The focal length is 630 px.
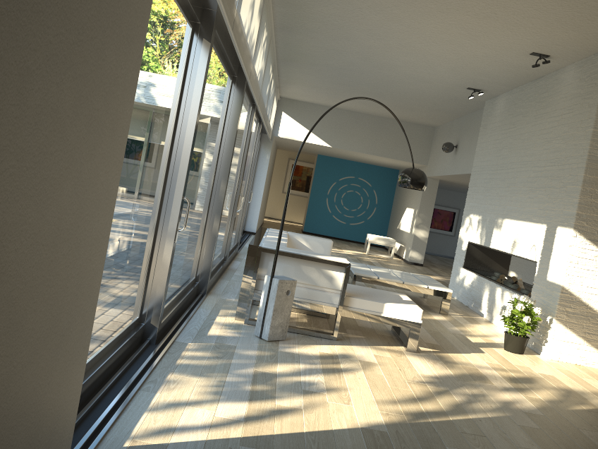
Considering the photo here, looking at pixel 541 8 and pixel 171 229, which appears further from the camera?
pixel 541 8

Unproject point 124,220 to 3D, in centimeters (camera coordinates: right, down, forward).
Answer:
(-90, -2, 324)

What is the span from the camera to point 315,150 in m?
15.8

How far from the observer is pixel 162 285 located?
413cm

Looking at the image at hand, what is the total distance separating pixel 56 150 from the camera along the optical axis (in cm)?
153

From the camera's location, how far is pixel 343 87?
10.8 meters

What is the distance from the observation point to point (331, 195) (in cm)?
1710

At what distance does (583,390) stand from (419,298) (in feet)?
11.9

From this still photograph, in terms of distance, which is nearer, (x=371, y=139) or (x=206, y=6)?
(x=206, y=6)

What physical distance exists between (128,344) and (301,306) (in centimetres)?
180

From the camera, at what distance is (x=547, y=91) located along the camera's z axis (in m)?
7.23

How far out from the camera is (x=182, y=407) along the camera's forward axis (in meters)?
3.13

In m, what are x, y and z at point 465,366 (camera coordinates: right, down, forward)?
(1.36, 1.16, 5.13)

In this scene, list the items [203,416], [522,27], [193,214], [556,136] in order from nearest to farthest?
[203,416], [193,214], [522,27], [556,136]

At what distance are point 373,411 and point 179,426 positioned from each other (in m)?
1.21

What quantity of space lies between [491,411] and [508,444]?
0.54 metres

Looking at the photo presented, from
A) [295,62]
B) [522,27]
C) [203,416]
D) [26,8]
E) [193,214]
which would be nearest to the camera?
[26,8]

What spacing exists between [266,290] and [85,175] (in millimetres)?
3066

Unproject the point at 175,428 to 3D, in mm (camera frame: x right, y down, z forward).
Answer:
(-559, 922, 2863)

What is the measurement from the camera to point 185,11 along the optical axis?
3691 millimetres

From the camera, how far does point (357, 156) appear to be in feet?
49.0

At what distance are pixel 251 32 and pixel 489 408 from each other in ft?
11.5

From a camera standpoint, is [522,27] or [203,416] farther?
[522,27]
